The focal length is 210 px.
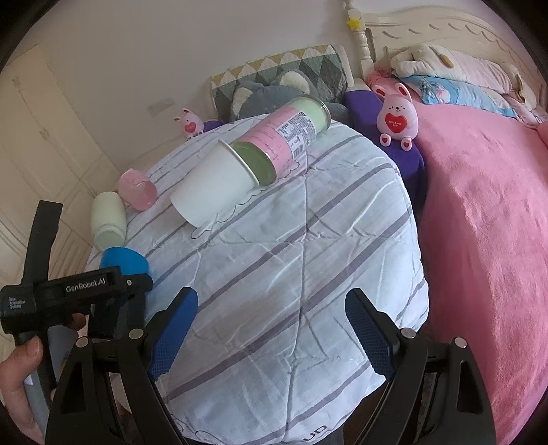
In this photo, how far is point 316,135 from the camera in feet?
0.832

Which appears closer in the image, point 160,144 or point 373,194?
point 373,194

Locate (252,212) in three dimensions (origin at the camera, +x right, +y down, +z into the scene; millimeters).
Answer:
(-18, -24, 226)

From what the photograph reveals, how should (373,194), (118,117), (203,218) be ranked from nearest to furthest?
(373,194) < (203,218) < (118,117)

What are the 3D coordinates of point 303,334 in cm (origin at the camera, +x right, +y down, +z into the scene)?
(2.3, 6.9, 13.4)

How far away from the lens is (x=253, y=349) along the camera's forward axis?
13.8 centimetres

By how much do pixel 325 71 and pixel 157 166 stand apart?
2.652ft

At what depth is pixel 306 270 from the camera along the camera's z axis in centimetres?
16.4

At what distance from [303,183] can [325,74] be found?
0.842 meters

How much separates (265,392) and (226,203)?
0.614ft

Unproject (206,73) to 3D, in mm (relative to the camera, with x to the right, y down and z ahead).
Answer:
(-372, -948, 933)

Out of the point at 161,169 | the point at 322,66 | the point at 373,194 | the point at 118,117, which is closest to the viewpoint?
the point at 373,194

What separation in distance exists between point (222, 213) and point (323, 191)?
0.117 meters

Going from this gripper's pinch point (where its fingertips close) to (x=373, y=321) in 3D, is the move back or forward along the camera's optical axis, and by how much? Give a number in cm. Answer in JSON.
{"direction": "back", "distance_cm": 5.0}

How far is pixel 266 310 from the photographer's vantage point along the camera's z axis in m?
0.154

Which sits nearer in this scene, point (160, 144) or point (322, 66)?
point (322, 66)

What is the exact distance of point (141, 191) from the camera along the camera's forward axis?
304mm

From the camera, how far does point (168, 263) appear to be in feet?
0.746

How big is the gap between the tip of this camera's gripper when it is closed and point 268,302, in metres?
0.032

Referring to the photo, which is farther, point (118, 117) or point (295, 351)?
point (118, 117)

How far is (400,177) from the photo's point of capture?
0.684 ft

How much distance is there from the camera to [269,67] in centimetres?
76.7

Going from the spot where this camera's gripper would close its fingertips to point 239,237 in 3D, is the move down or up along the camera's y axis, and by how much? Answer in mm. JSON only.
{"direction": "up", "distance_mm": 34}

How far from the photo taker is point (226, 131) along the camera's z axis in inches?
16.03

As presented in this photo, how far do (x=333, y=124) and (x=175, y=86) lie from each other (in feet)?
4.153

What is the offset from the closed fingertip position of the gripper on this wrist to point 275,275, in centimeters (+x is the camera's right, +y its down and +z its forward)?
(0.3, -0.4, 4.1)

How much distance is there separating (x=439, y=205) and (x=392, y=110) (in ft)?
0.819
